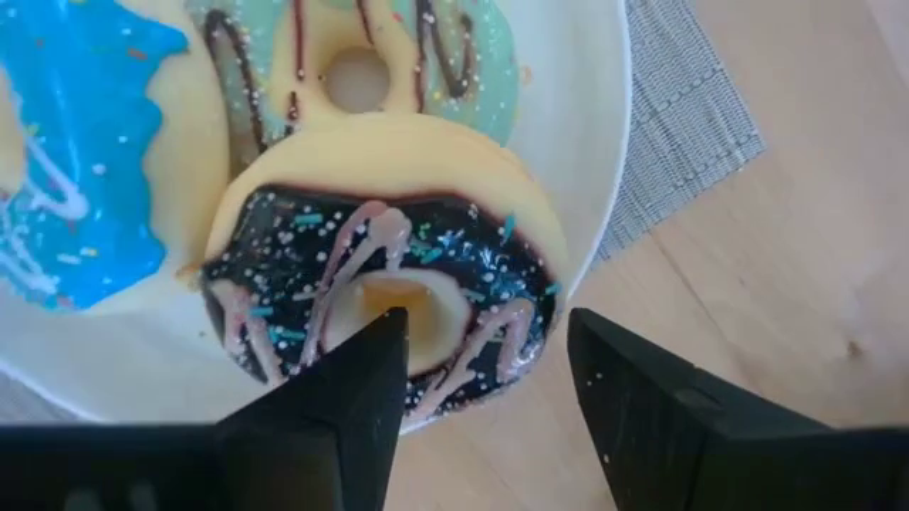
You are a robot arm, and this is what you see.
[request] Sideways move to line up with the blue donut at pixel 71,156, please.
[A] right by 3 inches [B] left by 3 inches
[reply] B
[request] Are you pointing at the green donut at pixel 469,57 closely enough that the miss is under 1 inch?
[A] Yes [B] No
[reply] B
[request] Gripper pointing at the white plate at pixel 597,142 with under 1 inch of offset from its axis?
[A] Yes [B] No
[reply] B
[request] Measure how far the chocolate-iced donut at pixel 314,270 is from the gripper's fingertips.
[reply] 2 inches
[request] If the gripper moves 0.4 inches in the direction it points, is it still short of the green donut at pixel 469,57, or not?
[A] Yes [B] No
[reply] A
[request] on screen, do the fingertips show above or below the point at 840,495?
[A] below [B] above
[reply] B
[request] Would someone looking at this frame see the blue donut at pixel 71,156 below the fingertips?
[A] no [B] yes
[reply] A
